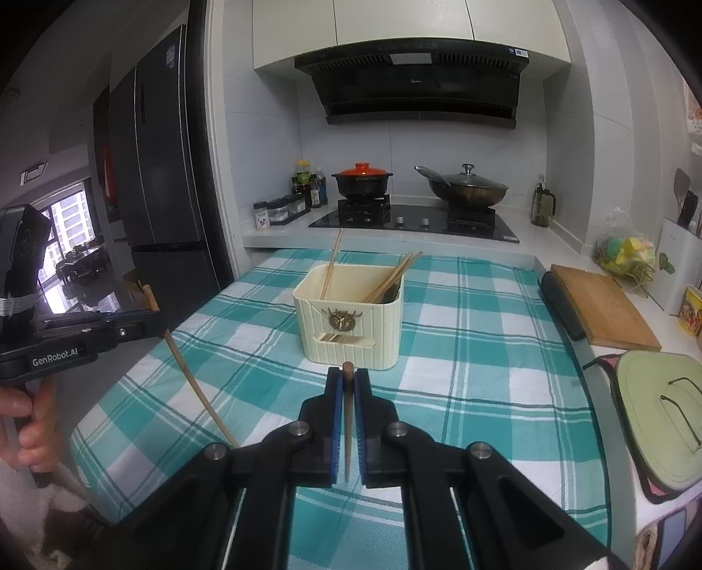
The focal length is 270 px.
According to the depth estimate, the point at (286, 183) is 46 inches from the camera.
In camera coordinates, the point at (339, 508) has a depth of 9 inches.
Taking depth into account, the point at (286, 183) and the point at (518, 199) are 44 inches apart.
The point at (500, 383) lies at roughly 14 inches from the camera.
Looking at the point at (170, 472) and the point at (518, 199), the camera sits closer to the point at (170, 472).
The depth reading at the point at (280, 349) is 19 inches.
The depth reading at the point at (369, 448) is 3 inches.
